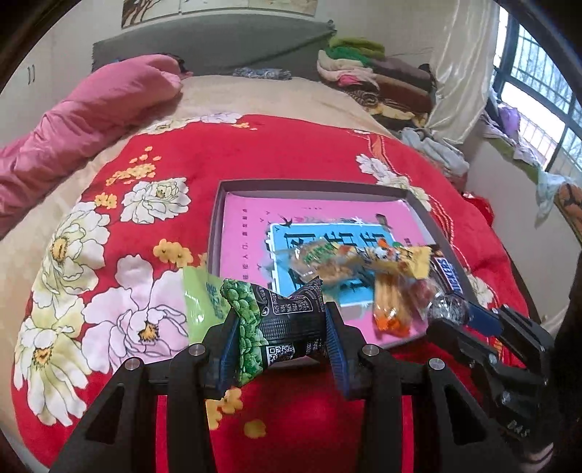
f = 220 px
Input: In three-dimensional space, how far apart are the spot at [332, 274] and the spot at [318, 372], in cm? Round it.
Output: 9 cm
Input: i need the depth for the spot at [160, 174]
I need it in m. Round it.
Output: 0.30 m
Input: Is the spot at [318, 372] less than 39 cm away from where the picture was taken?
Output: yes
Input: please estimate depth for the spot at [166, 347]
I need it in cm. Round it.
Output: 16 cm
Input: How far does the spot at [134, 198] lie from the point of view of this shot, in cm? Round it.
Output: 25 cm
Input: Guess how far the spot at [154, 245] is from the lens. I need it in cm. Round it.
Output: 21 cm
